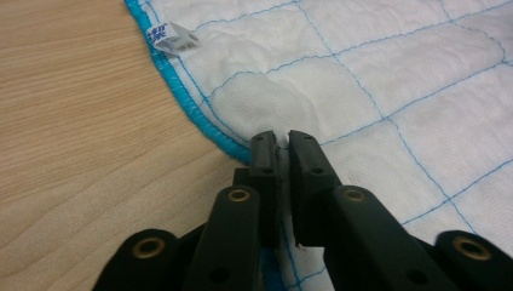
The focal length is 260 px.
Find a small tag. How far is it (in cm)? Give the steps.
Pixel: (172, 39)
Opposite edges: (147, 30), (197, 47)
Apparent span = √((197 - 147)² + (47 - 30)²) = 53 px
Physical span ≈ 2.8 cm
Distance from the camera = focal length × physical span / apparent span = 260 × 2.8 / 53 = 13.7 cm
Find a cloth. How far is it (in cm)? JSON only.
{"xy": [380, 75], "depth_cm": 14.4}
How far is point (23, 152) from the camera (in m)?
0.108
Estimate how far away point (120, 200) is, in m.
0.101
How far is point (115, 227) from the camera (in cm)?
9.7
